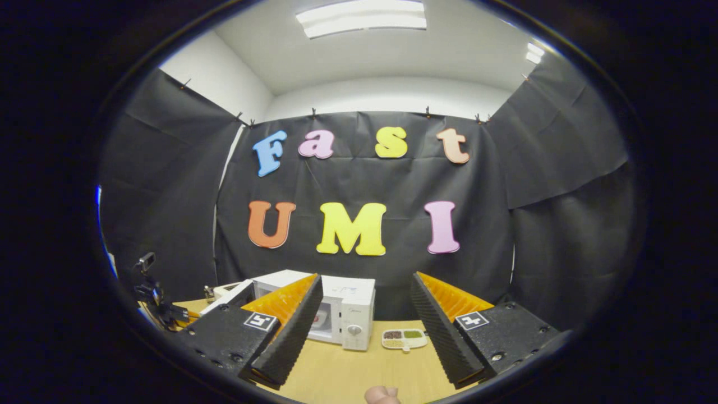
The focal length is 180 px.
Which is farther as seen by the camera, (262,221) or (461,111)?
(461,111)

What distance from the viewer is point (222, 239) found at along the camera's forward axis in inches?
32.20

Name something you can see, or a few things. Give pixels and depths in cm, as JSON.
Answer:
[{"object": "microwave", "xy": [350, 311], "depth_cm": 41.5}, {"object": "white divided food tray", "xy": [404, 338], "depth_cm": 48.5}]

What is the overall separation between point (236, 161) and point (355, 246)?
944 mm

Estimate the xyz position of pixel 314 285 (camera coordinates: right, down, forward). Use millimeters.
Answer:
(-35, 71, 125)

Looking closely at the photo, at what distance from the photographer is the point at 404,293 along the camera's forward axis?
0.793 m

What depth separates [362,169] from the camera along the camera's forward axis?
3.284ft

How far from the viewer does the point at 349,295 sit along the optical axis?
0.487 metres

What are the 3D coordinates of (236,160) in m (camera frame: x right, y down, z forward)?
(-0.794, -0.333, 0.924)

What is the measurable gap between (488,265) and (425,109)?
1.325m

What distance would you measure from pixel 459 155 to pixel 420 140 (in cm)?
27.2

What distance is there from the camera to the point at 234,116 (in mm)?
951

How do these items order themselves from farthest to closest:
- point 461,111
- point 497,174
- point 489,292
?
1. point 461,111
2. point 497,174
3. point 489,292

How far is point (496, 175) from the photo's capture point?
85.7 centimetres

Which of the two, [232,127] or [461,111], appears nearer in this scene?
[232,127]

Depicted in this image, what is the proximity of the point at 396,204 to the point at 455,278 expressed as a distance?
553 mm

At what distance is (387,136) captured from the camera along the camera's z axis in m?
1.055

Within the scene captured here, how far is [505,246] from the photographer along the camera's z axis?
74.1cm
